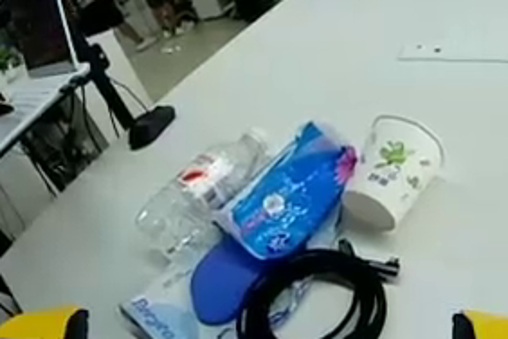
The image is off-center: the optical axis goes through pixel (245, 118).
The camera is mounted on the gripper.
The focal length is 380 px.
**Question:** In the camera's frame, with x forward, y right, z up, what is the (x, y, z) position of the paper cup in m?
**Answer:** (0.295, 0.114, -0.019)

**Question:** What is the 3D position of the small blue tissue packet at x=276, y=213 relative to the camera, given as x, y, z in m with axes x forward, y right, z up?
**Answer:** (0.335, 0.015, -0.071)

